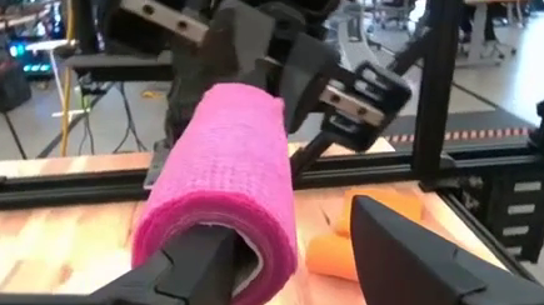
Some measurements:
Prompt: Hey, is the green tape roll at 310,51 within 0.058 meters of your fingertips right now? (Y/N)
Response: not found

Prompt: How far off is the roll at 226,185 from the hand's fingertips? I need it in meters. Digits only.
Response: 0.025

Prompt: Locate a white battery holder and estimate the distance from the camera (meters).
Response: not found

